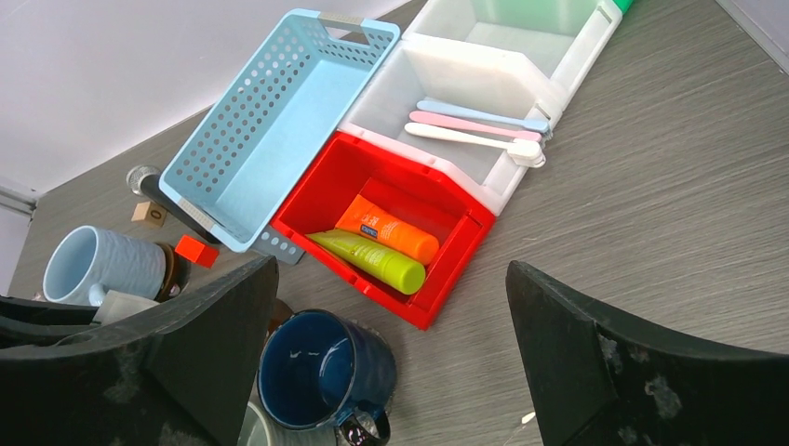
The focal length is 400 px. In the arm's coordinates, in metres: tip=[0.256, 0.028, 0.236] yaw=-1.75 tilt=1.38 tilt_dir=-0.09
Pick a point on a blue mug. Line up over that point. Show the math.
Blue mug: pixel (327, 375)
Where the gripper would land: (506, 360)
Offset right in the picture ≈ -0.162 m
Offset up in the picture ≈ -0.008 m
Picture right, in the arm's axes = (cos(yaw), sin(yaw)) = (cos(-1.75), sin(-1.75)) = (-0.178, -0.984)
Picture up, in the arm's axes = (-sin(yaw), cos(yaw)) = (0.984, -0.178)
Move = offset right × picture right + offset up × picture up = -0.162 × (-0.178, -0.984) + (-0.008) × (0.984, -0.178) = (0.021, 0.161) m
New position = tip + move = (0.256, 0.028) + (0.021, 0.161) = (0.277, 0.189) m
Distance to move = √(0.021² + 0.161²) = 0.162 m
Lined up to begin with (within 0.02 m)? 0.162 ≥ 0.02, so no
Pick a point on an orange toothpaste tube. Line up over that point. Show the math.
Orange toothpaste tube: pixel (366, 220)
Where the gripper would land: (506, 360)
Offset right in the picture ≈ -0.118 m
Offset up in the picture ≈ 0.137 m
Picture right, in the arm's axes = (cos(yaw), sin(yaw)) = (cos(-1.75), sin(-1.75)) = (-0.178, -0.984)
Picture up, in the arm's axes = (-sin(yaw), cos(yaw)) = (0.984, -0.178)
Move = offset right × picture right + offset up × picture up = -0.118 × (-0.178, -0.984) + 0.137 × (0.984, -0.178) = (0.156, 0.092) m
New position = tip + move = (0.256, 0.028) + (0.156, 0.092) = (0.412, 0.120) m
Distance to move = √(0.156² + 0.092²) = 0.181 m
Lined up to begin with (within 0.02 m)? 0.181 ≥ 0.02, so no
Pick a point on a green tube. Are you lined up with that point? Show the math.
Green tube: pixel (379, 260)
Where the gripper would land: (506, 360)
Offset right in the picture ≈ -0.086 m
Offset up in the picture ≈ 0.077 m
Picture right, in the arm's axes = (cos(yaw), sin(yaw)) = (cos(-1.75), sin(-1.75)) = (-0.178, -0.984)
Picture up, in the arm's axes = (-sin(yaw), cos(yaw)) = (0.984, -0.178)
Move = offset right × picture right + offset up × picture up = -0.086 × (-0.178, -0.984) + 0.077 × (0.984, -0.178) = (0.091, 0.071) m
New position = tip + move = (0.256, 0.028) + (0.091, 0.071) = (0.347, 0.099) m
Distance to move = √(0.091² + 0.071²) = 0.115 m
Lined up (within 0.02 m)? 0.115 ≥ 0.02, so no
